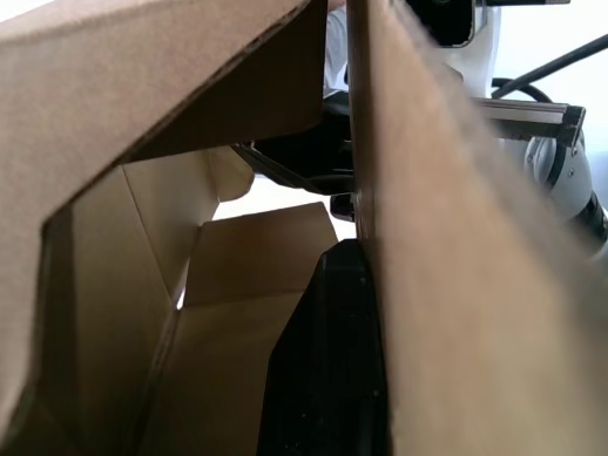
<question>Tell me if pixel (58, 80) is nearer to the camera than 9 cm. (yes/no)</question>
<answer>yes</answer>
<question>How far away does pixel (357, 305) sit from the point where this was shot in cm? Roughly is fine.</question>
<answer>7 cm</answer>
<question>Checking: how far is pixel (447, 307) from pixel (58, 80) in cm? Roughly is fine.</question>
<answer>5 cm</answer>
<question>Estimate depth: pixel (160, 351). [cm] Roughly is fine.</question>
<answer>14 cm</answer>
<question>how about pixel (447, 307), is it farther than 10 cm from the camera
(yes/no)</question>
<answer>no</answer>
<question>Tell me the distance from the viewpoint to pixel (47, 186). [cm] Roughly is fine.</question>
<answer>5 cm</answer>
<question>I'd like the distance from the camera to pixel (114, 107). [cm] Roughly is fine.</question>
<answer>5 cm</answer>
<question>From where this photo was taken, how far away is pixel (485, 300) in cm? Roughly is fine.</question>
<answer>4 cm</answer>
